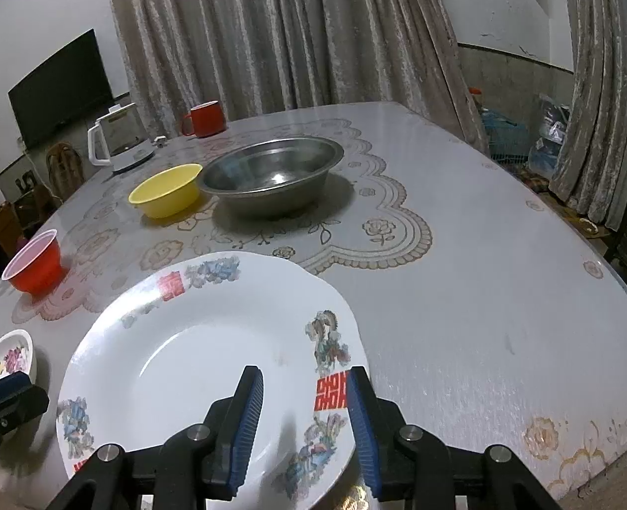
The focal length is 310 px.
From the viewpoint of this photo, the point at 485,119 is 1.660 meters away.
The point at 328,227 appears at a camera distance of 0.311 meters.
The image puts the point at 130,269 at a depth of 0.305 meters.
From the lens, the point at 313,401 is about 0.140 meters away.
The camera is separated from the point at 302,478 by 0.102 meters.
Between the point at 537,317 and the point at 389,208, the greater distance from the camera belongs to the point at 389,208.
